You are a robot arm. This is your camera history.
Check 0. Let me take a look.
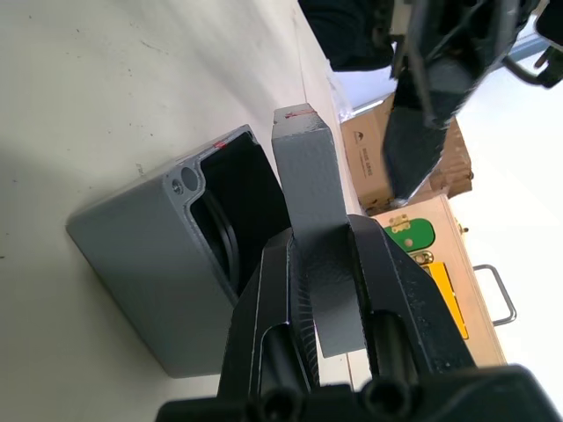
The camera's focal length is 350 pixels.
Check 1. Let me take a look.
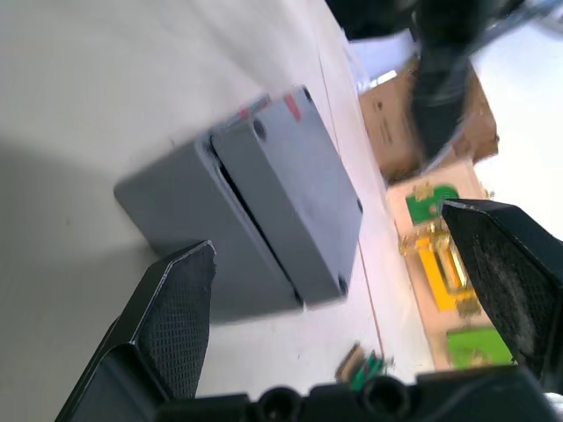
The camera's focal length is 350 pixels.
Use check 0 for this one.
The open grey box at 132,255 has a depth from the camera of four inches.
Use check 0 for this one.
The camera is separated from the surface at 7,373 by three inches.
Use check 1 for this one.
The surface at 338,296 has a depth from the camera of four inches.
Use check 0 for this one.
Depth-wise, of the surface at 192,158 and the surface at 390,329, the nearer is the surface at 390,329.
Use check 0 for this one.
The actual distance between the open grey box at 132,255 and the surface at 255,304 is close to two inches.
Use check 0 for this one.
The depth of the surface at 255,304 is three inches.
